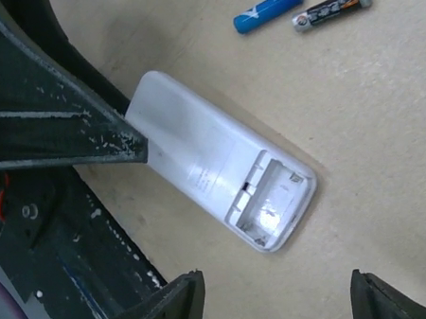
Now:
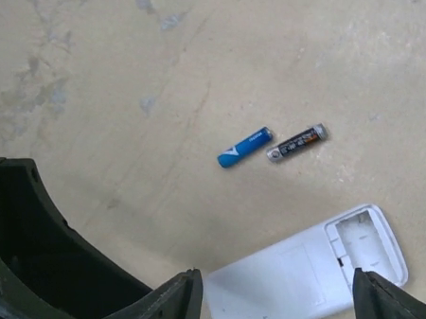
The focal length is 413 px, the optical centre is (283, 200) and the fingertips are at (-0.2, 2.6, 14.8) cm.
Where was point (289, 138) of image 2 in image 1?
[323, 1]
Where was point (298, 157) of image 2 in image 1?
[330, 28]
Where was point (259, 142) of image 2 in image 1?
[286, 4]
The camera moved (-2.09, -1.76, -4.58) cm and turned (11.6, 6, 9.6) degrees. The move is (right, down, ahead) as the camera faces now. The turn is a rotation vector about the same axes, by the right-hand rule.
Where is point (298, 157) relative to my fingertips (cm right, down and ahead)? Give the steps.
Match in image 1: (330, 28)
Lens distortion: small
Without the rotation = (330, 28) rotated by (-11.6, -6, -9.6) degrees = (264, 118)
Shift in y = 118 - 157 = -39 px
Pixels from centre = 118 - 200 = -82 px
Depth = (focal length * move down - pixels from centre * move ahead) / shift = (413 * (-1.76) - (-82) * (-4.58)) / (-39) = (-726.88 - 375.56) / (-39) = -1102.44 / (-39) = 28.3 cm
Right of the camera = (x - centre x) * depth / focal length = (298 - 283) * 28.3 / 413 = 1.0 cm
Down from the camera = (y - centre y) * depth / focal length = (157 - 200) * 28.3 / 413 = -2.9 cm
Offset = (right, down, depth) - fingertips = (1.0, -2.9, 28.3) - (-0.2, 2.6, 14.8) = (1.2, -5.5, 13.5) cm
Between the fingers? no
